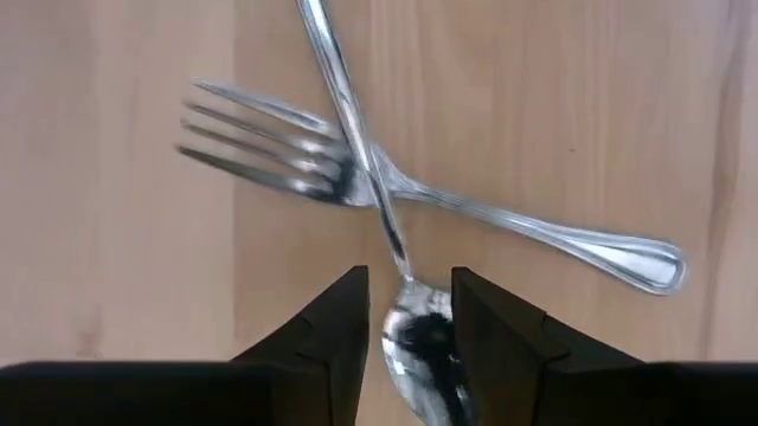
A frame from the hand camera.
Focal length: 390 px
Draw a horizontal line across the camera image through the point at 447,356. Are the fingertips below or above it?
Above.
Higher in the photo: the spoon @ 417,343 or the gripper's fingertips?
The gripper's fingertips.
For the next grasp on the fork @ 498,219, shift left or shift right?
Right.
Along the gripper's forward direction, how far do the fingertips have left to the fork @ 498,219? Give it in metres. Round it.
0.03 m.
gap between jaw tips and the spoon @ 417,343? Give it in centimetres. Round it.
4 cm.
